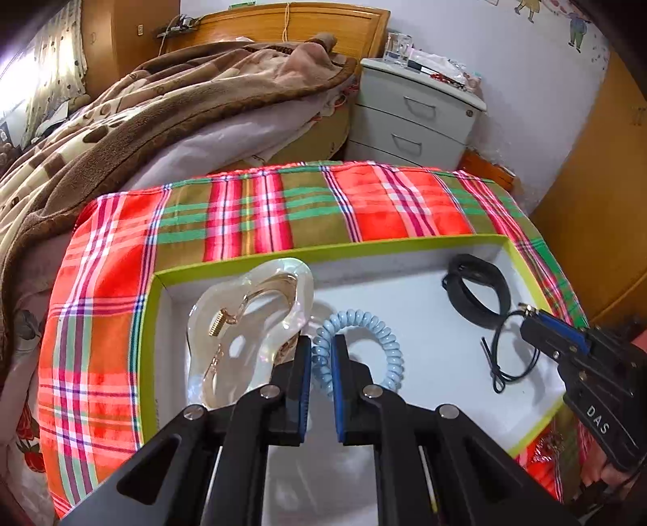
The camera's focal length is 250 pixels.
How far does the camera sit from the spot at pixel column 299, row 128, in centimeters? 52.7
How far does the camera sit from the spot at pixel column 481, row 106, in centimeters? 48.5
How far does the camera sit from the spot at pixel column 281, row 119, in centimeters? 43.7
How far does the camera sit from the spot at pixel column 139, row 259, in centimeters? 15.4
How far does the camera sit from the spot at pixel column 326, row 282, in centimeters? 16.2
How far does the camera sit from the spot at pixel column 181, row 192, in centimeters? 19.6
